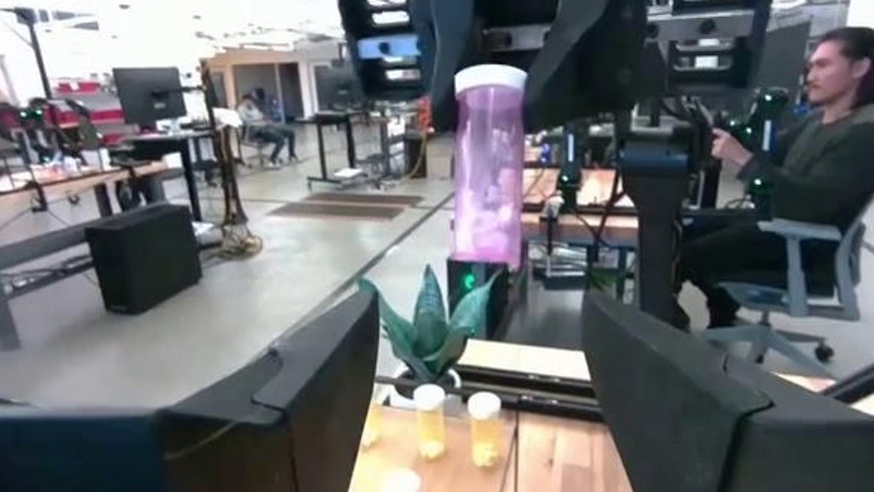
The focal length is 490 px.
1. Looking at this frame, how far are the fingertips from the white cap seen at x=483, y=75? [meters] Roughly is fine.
Roughly 0.08 m.
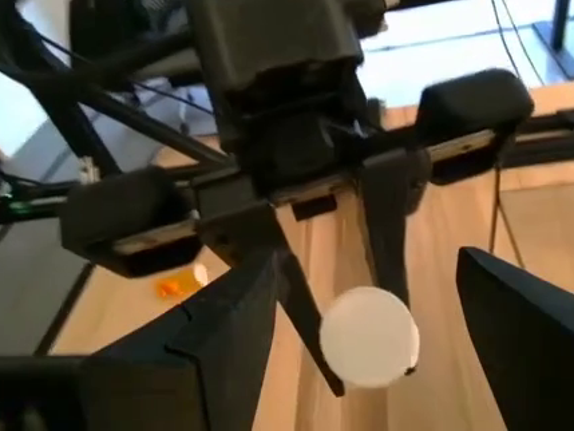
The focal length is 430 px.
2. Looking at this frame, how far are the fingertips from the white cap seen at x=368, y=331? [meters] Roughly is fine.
Roughly 0.02 m.
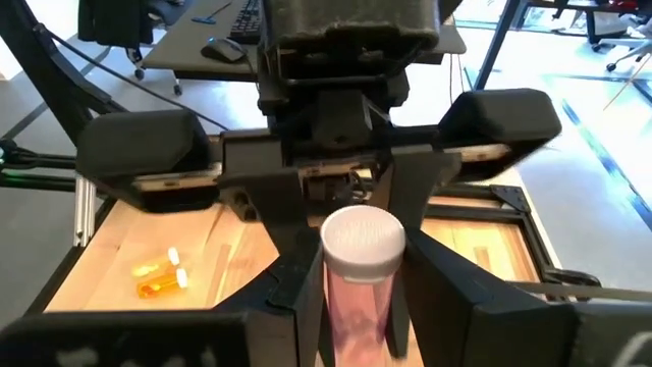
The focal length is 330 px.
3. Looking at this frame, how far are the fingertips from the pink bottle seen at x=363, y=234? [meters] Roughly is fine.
Roughly 0.01 m.
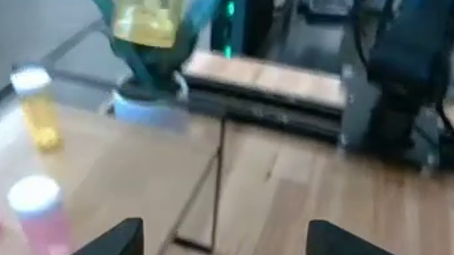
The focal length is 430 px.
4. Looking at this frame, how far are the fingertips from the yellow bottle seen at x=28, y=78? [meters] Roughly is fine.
Roughly 0.27 m.
